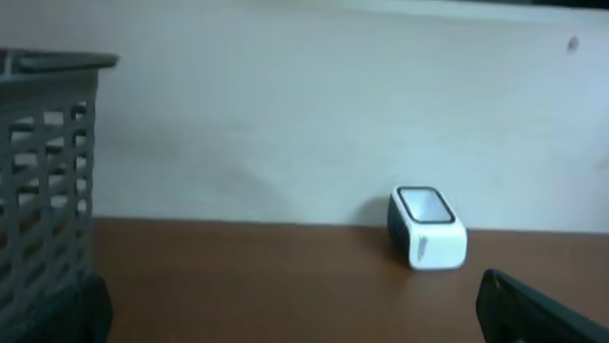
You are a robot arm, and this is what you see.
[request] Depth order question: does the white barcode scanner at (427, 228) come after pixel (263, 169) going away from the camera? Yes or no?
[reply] no
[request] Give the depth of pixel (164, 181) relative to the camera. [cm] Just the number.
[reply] 63.5
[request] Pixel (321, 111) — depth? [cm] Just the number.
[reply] 61.9
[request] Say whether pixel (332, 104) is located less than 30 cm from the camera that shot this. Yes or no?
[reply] no
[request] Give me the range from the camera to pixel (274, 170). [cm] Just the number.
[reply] 64.3
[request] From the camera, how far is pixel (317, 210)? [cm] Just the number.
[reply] 66.8
